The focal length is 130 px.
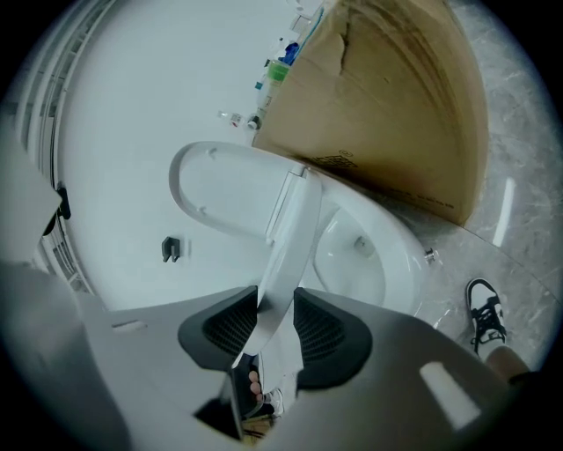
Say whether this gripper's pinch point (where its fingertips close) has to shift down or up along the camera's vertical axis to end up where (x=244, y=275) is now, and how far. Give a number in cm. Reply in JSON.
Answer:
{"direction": "down", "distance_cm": 39.6}

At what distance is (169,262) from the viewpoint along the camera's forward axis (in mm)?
910

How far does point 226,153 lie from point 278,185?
0.799 ft

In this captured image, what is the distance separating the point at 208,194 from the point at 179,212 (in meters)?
0.423

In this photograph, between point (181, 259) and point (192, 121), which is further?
point (181, 259)

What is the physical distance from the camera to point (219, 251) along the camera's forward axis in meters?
0.955

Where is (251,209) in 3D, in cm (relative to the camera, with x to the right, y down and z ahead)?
(-12.0, -6.6, 57.7)

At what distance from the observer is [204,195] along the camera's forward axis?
1.797ft

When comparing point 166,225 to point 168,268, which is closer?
point 166,225

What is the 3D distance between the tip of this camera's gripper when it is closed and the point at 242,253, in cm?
94.9

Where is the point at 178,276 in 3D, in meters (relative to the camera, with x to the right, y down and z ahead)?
(-0.902, 0.469, 0.986)

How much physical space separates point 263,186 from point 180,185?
379mm

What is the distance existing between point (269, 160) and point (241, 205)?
22.6 cm

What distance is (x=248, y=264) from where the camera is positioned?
41.70 inches

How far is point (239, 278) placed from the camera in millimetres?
1113

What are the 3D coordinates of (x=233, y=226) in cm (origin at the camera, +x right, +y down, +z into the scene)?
(-20.6, 1.3, 59.3)

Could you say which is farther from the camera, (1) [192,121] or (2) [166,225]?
(2) [166,225]

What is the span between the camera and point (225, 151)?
462 mm

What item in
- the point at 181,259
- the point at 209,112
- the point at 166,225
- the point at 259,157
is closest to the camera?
the point at 259,157

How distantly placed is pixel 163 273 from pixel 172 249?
42.4cm

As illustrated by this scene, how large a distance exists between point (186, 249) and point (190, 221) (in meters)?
0.254

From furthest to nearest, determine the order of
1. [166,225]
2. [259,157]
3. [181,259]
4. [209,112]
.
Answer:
[181,259] → [166,225] → [209,112] → [259,157]

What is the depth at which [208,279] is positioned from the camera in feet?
3.473

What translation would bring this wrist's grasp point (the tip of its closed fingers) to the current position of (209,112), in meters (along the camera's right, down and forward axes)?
(-0.372, -0.671, 0.450)

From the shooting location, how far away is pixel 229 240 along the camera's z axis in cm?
92.9

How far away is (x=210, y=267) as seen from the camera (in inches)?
39.50
